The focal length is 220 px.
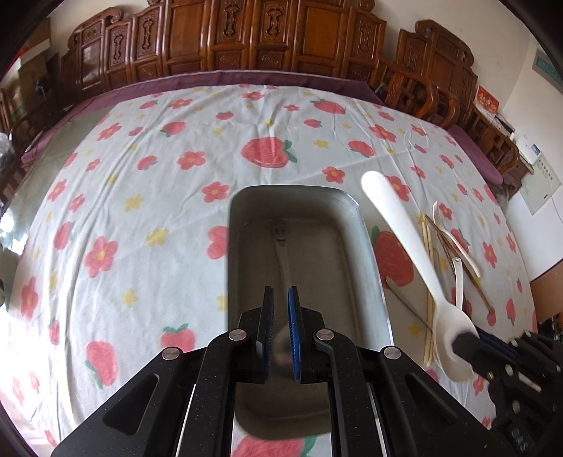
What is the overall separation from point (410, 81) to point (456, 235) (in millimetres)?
743

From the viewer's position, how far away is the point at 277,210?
22.4 centimetres

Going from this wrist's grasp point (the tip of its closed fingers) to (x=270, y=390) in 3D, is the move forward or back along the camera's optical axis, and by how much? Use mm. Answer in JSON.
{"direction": "forward", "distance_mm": 23}

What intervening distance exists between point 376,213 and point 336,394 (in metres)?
0.257

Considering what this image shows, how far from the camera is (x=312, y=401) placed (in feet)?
0.494

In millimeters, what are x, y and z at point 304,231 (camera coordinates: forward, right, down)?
(237, 26, -8)

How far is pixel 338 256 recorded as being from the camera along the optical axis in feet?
0.749

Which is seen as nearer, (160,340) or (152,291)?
(160,340)

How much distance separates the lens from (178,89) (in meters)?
0.681

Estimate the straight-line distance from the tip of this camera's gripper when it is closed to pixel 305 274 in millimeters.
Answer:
86

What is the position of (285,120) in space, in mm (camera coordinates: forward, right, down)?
(363, 8, -224)

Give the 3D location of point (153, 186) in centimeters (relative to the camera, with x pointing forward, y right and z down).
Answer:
(25.2, -17.3, -7.2)

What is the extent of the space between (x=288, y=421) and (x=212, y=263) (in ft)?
0.555

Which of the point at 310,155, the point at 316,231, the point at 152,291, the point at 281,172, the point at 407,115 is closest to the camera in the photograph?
the point at 152,291

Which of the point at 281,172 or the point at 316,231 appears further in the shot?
the point at 281,172

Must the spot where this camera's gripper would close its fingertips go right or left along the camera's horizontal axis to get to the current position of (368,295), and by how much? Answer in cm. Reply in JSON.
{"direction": "right", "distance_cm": 7.8}

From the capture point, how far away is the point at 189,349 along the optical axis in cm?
16.4

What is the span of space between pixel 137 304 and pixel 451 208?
0.489m

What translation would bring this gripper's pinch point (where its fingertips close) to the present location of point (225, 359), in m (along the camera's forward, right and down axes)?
(-0.065, -0.019, 0.007)

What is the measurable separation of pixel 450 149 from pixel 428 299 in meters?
0.519

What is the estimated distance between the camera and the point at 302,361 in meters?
0.067

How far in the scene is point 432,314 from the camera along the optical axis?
202mm

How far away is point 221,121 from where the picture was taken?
344 millimetres

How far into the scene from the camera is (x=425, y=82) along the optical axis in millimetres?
493

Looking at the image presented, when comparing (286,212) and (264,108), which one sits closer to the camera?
(286,212)

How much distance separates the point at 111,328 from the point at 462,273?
1.412ft

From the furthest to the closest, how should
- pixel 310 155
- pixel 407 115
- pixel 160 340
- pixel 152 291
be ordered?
1. pixel 407 115
2. pixel 310 155
3. pixel 152 291
4. pixel 160 340
